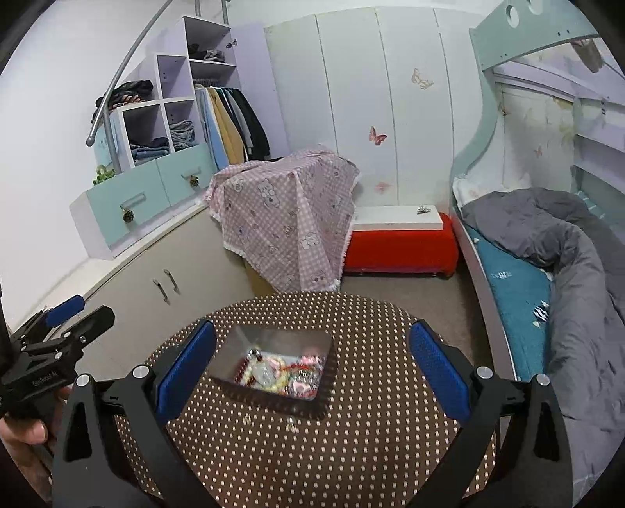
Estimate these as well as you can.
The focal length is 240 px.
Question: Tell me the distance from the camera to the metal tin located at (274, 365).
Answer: 12.6 inches.

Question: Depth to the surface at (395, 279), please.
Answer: 59.5 inches.

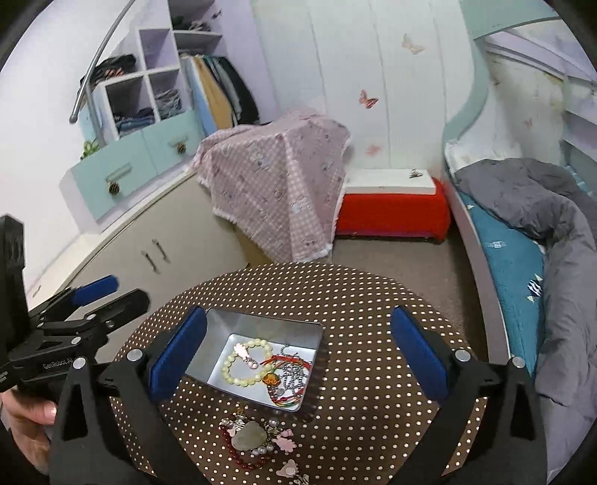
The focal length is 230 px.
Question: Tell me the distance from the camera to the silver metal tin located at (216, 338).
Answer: 10.6 inches.

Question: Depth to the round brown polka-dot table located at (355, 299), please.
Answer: 12.2 inches.

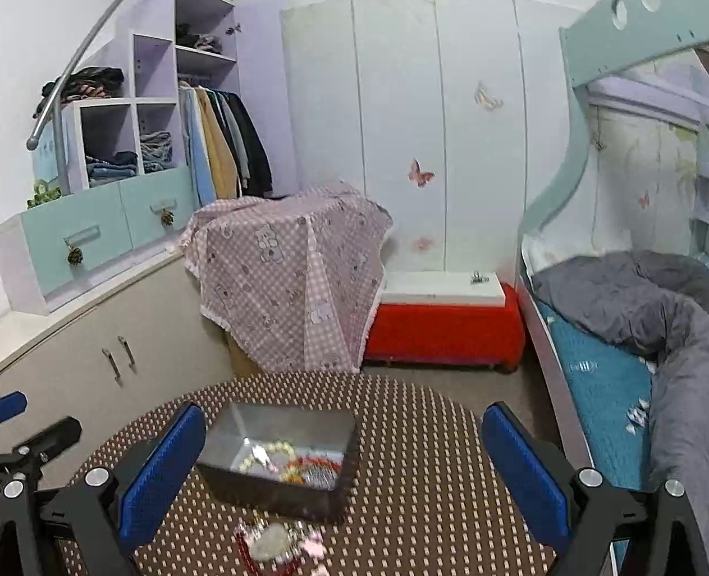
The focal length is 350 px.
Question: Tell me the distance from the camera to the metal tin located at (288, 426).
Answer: 13.6 inches.

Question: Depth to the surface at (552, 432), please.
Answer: 44.0 inches.

